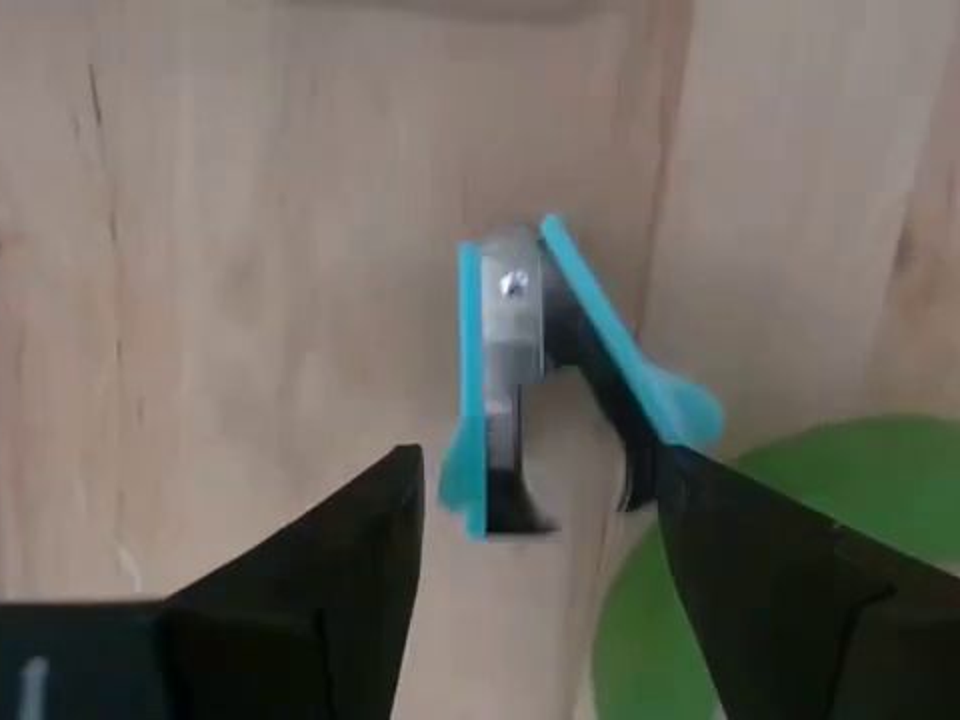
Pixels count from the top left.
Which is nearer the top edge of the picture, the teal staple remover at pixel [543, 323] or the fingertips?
the teal staple remover at pixel [543, 323]
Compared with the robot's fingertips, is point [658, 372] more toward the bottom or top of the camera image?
top
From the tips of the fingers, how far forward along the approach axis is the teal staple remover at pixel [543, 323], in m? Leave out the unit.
0.014
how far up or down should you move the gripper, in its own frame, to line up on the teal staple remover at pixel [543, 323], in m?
0.023 up
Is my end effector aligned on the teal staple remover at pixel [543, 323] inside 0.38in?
no
